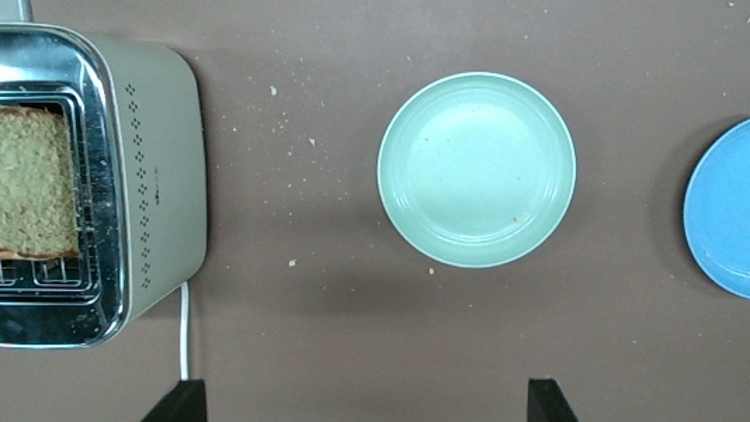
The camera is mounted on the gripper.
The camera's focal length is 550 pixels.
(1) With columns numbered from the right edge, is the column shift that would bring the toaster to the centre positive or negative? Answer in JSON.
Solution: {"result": "negative"}
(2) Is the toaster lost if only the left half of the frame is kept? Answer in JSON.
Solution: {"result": "no"}
